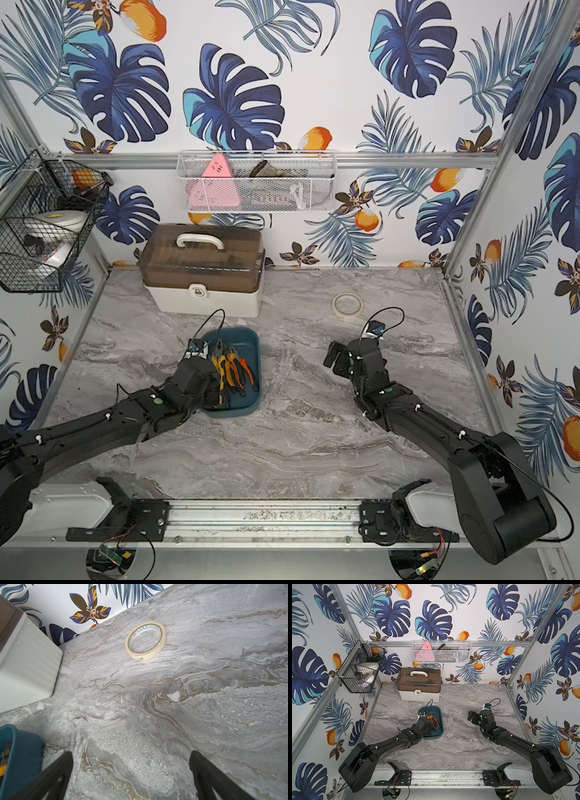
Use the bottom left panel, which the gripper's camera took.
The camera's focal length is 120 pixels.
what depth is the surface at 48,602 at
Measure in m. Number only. 0.344
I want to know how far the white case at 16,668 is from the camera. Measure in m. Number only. 0.235
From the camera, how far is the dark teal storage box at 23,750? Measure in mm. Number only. 206
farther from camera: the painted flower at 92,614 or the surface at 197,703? painted flower at 92,614
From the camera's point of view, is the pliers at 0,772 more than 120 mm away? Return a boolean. true
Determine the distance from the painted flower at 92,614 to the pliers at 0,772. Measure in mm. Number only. 452
